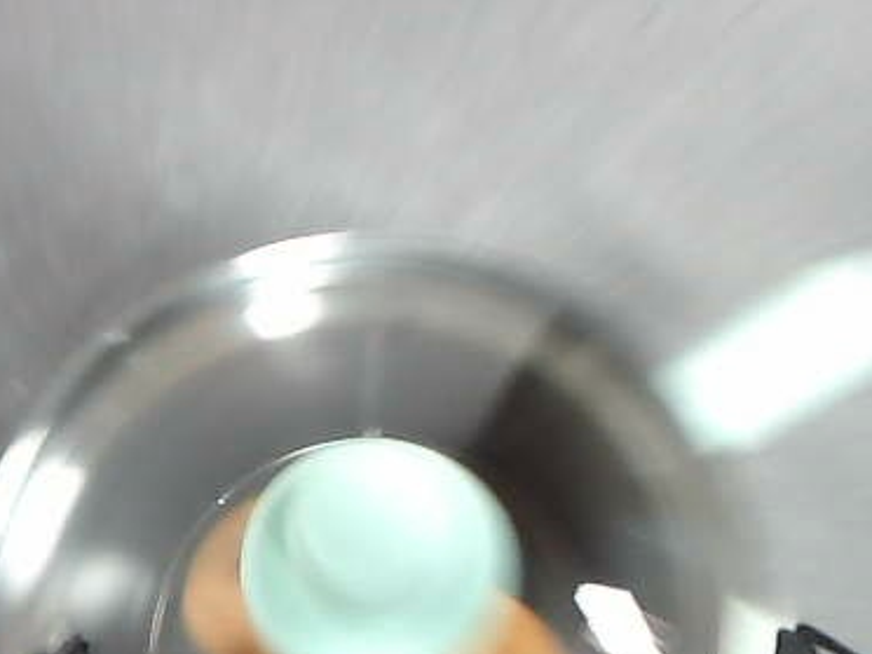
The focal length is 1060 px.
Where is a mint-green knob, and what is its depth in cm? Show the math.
Location: (378, 559)
Endpoints: (256, 504), (491, 632)
Apparent size = sqrt((491 - 256)^2 + (632 - 504)^2) = 268 px
True size: about 4.8 cm
Distance = focal length * true size / apparent size = 1060 * 4.8 / 268 = 19.0 cm
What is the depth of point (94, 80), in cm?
42.4
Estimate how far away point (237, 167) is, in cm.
41.5
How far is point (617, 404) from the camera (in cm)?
23.0
